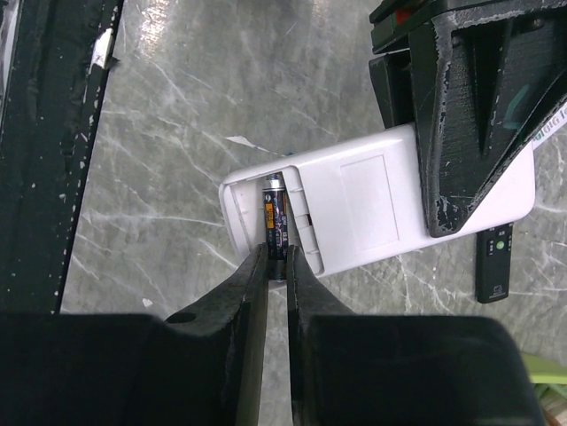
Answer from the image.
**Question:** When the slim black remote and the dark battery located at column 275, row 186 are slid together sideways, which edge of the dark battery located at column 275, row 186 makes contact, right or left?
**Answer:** right

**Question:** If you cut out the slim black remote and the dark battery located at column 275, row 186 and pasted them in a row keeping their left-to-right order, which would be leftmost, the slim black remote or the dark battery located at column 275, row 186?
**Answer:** the dark battery

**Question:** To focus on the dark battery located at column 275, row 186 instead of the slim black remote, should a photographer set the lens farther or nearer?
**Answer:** nearer

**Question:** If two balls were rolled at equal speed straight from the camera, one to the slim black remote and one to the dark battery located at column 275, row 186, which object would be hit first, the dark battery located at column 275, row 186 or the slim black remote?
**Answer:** the dark battery

